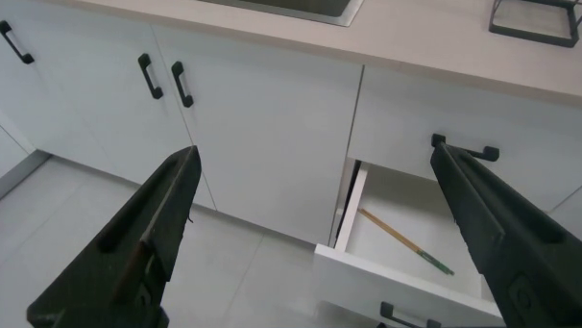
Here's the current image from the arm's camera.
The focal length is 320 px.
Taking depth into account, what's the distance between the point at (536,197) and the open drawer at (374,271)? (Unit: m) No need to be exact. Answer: 0.31m
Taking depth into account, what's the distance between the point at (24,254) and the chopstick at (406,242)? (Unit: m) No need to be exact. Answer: 1.17m
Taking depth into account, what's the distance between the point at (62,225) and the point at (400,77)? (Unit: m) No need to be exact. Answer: 1.18m
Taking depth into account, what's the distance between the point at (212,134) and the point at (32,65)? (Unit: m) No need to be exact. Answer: 0.48m
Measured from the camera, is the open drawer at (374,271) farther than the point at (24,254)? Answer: no
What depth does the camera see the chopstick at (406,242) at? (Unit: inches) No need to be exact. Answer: 27in
